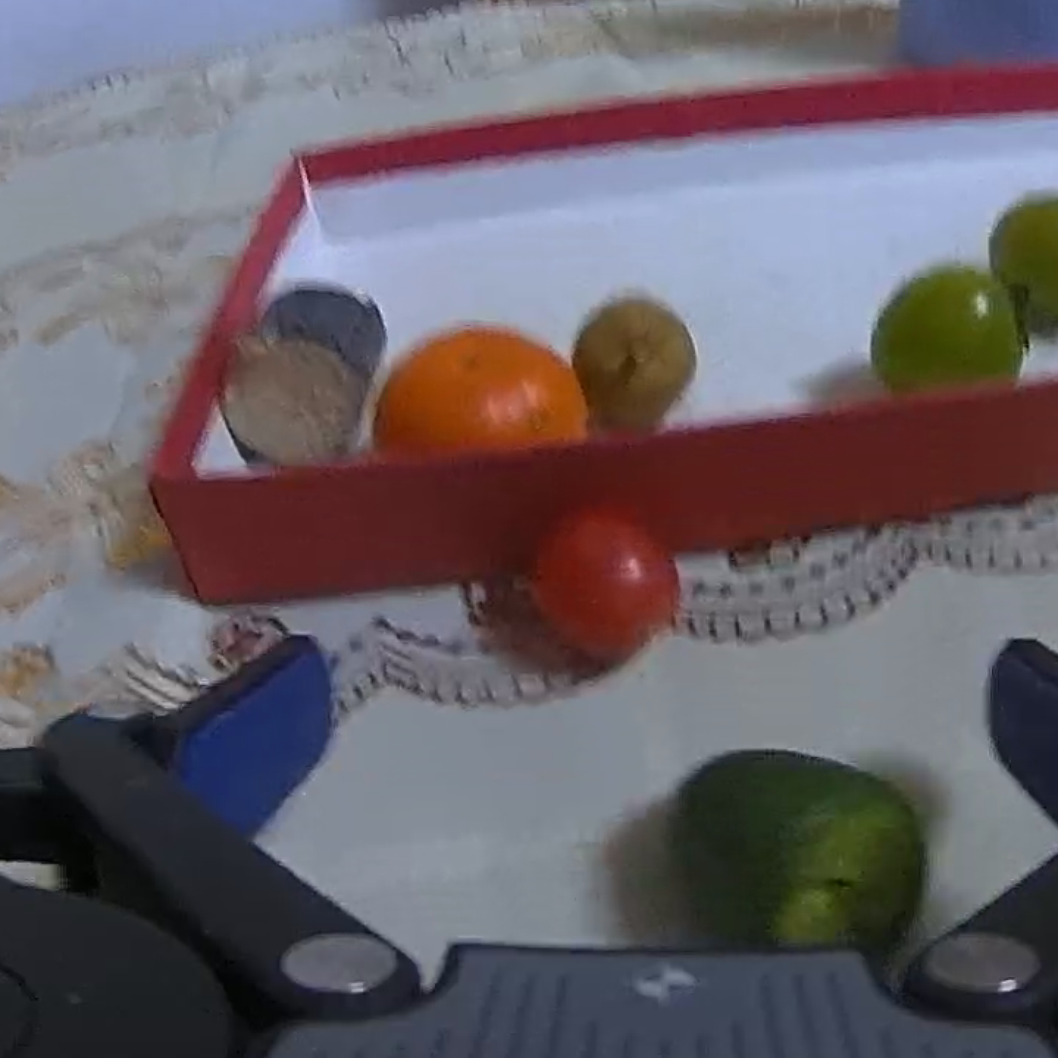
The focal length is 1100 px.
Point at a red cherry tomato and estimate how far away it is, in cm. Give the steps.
Pixel: (601, 579)
Edges: (547, 536), (651, 640)
Apparent span = √((651 - 547)² + (640 - 536)²) = 147 px
Real span ≈ 2.6 cm
Distance from the camera = focal length × real span / apparent span = 1100 × 2.6 / 147 = 19.5 cm
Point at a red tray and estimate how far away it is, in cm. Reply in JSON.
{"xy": [841, 468], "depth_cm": 20.6}
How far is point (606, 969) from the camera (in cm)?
6.1
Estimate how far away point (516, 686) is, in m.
0.191
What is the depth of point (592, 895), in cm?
15.1
